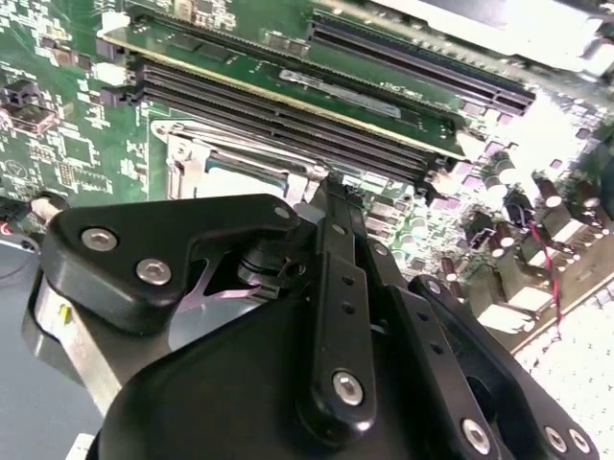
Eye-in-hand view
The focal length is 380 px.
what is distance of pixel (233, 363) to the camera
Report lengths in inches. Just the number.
2.6
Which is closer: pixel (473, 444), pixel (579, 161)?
pixel (473, 444)
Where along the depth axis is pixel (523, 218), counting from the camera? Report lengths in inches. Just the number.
6.6
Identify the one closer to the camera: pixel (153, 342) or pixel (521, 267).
pixel (153, 342)
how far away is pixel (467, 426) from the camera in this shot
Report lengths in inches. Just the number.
2.6
